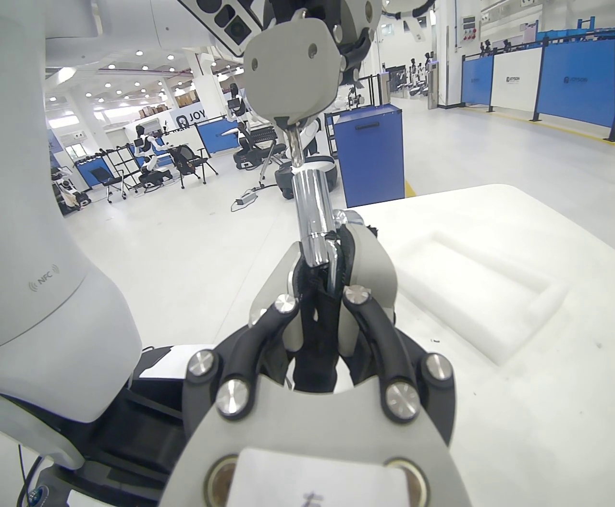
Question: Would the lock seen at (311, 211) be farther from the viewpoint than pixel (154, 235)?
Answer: no

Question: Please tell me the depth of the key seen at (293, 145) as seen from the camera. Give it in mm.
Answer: That's 128 millimetres.

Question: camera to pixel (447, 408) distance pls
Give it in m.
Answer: About 0.061 metres from the camera.

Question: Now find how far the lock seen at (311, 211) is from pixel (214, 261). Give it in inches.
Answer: They're about 87.2 inches apart.

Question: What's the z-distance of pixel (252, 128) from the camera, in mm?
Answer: Approximately 4445 millimetres.

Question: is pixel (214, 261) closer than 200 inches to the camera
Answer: yes

